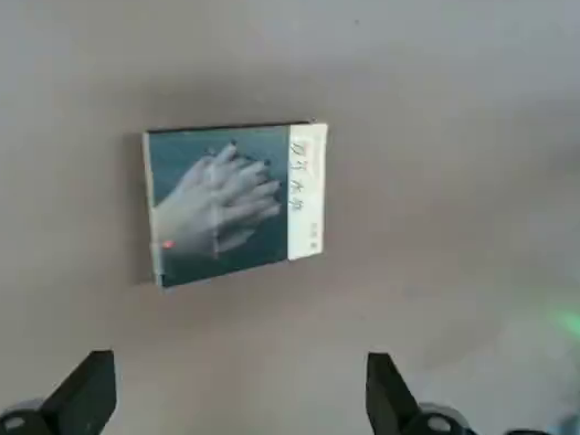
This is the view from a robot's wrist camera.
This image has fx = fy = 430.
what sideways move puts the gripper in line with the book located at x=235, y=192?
left by 1.2 inches
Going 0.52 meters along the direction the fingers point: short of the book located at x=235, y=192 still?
no
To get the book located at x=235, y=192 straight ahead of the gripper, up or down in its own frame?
up
